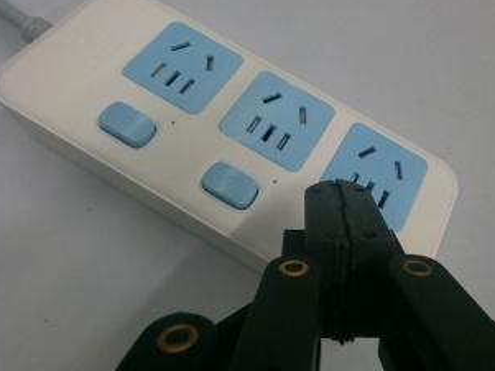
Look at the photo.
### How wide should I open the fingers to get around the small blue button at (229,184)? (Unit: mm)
Looks like 11 millimetres.

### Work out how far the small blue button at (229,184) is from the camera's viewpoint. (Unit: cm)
Roughly 12.2 centimetres from the viewpoint.

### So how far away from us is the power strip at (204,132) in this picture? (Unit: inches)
Somewhere near 5.1 inches.

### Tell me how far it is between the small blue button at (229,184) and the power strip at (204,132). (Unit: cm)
~2.3 centimetres

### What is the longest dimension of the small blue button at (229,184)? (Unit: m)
0.019 metres.

